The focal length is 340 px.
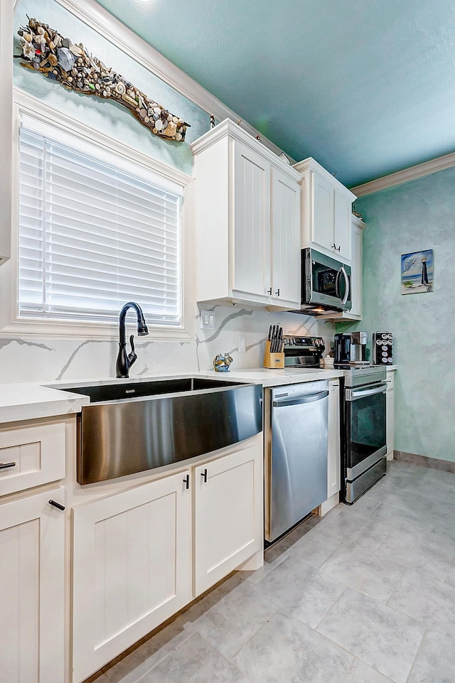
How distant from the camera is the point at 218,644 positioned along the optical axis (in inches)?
51.3

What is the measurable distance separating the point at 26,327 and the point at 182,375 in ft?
2.70

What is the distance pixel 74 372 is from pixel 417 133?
3.15 m

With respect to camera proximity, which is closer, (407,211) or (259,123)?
(259,123)

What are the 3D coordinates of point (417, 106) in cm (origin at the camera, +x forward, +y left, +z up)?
(248, -137, 170)

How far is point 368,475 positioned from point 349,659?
1598 millimetres

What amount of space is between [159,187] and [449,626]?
2557 mm

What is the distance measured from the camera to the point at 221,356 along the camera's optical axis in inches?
91.0

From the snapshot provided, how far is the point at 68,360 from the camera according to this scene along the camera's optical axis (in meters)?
1.62

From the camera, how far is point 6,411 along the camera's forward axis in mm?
862

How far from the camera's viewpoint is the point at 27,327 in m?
1.50

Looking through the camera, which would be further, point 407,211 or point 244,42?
point 407,211

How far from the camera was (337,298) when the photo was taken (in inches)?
117

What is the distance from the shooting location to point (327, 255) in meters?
2.87

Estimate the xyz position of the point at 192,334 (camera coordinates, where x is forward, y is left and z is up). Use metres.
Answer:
(2.21, 0.23, 0.05)

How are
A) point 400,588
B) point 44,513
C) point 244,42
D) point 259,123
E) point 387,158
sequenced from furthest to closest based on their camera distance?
1. point 387,158
2. point 259,123
3. point 244,42
4. point 400,588
5. point 44,513

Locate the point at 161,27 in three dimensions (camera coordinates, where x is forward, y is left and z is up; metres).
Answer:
(1.84, 0.35, 1.69)

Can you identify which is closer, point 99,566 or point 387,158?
point 99,566

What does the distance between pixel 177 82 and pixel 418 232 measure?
254 centimetres

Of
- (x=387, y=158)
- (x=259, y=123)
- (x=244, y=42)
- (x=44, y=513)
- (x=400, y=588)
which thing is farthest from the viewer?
(x=387, y=158)

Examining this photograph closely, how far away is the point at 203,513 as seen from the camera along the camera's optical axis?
140 cm

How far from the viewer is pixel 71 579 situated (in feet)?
3.30

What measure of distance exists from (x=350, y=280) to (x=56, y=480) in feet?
9.60
